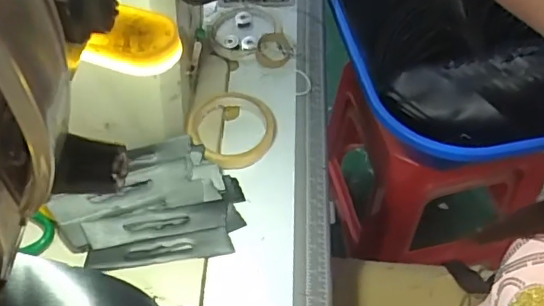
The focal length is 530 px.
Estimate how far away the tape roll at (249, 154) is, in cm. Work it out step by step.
Endpoints: (187, 130), (276, 130)
Real size: about 9.4 cm
Size in pixels = 276 - 187 = 89 px
Depth = focal length * real size / size in pixels = 530 * 9.4 / 89 = 56.0 cm
